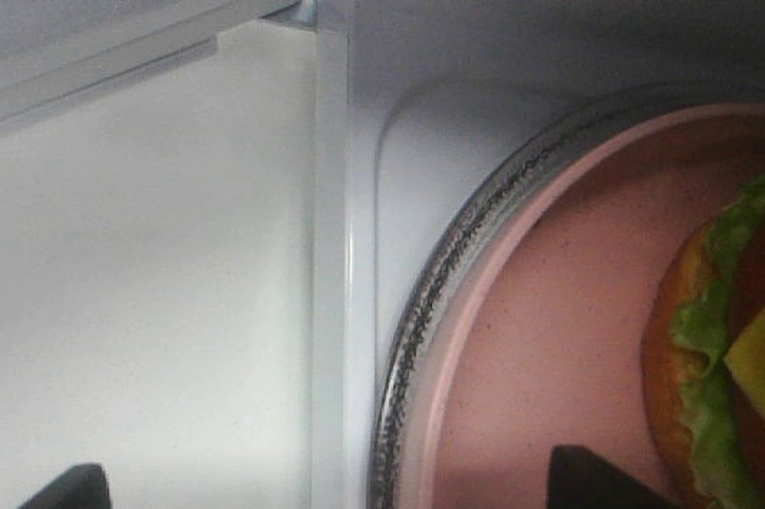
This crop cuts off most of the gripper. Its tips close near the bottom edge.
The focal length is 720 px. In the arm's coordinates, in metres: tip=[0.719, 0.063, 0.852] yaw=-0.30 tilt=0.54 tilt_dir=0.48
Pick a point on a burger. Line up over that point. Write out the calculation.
Burger: at (722, 360)
Spot straight below the gripper: (178, 426)
Error right in the image ≈ 0.099 m
Error up in the image ≈ 0.023 m
Image right, in the arm's axes = (cos(yaw), sin(yaw)) = (cos(-0.30), sin(-0.30)) = (0.955, -0.296)
Image up, in the arm's axes = (-sin(yaw), cos(yaw)) = (0.296, 0.955)
Move = error right × image right + error up × image up = 0.099 × (0.955, -0.296) + 0.023 × (0.296, 0.955) = (0.101, -0.007) m
Target = tip + move = (0.719, 0.063) + (0.101, -0.007) = (0.820, 0.056) m
Distance to move = √(0.101² + (-0.007)²) = 0.101 m
Already lined up (within 0.02 m)? 0.101 ≥ 0.02, so no
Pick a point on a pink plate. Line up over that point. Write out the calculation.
Pink plate: at (536, 403)
Spot straight below the gripper: (178, 426)
Error right in the image ≈ 0.076 m
Error up in the image ≈ 0.011 m
Image right, in the arm's axes = (cos(yaw), sin(yaw)) = (cos(-0.30), sin(-0.30)) = (0.955, -0.296)
Image up, in the arm's axes = (-sin(yaw), cos(yaw)) = (0.296, 0.955)
Move = error right × image right + error up × image up = 0.076 × (0.955, -0.296) + 0.011 × (0.296, 0.955) = (0.076, -0.012) m
Target = tip + move = (0.719, 0.063) + (0.076, -0.012) = (0.795, 0.051) m
Distance to move = √(0.076² + (-0.012)²) = 0.077 m
Already lined up (within 0.02 m)? 0.077 ≥ 0.02, so no
